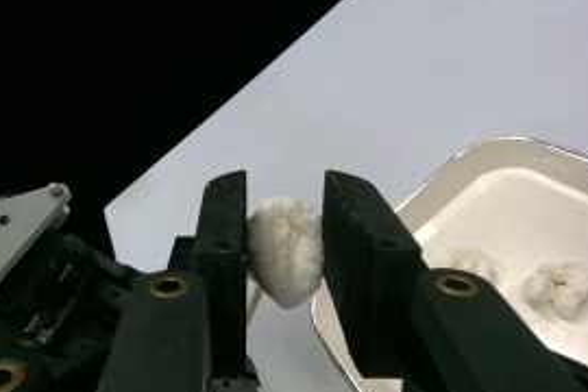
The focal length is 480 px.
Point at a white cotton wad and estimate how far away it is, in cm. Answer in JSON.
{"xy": [282, 225], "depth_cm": 9.2}
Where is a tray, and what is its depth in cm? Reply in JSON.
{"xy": [523, 203], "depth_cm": 23.9}
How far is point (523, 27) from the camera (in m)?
0.332
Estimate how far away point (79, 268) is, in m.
0.235
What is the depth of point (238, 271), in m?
0.075
